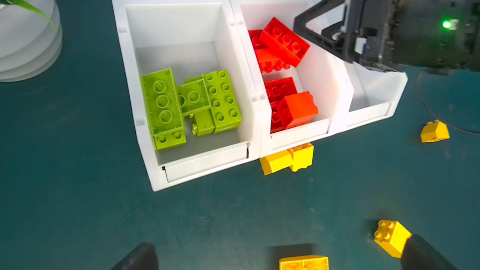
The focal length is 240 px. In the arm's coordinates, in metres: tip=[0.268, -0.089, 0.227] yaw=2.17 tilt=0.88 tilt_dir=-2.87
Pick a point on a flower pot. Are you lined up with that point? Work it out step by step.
Flower pot: at (7, 32)
Spot straight below the gripper: (204, 222)
Gap right in the picture ≈ -0.170 m
Gap up in the picture ≈ 0.133 m
Picture right, in the arm's axes = (cos(yaw), sin(yaw)) = (cos(2.17), sin(2.17)) = (-0.564, 0.826)
Picture up, in the arm's axes = (-sin(yaw), cos(yaw)) = (-0.826, -0.564)
Move = gap right * picture right + gap up * picture up = -0.170 * (-0.564, 0.826) + 0.133 * (-0.826, -0.564) = (-0.014, -0.215) m
Goal = tip + move = (0.268, -0.089) + (-0.014, -0.215) = (0.254, -0.304) m
Length of the move = sqrt((-0.014)^2 + (-0.215)^2) = 0.215 m
Lined up (within 0.02 m)? 0.215 >= 0.02, so no
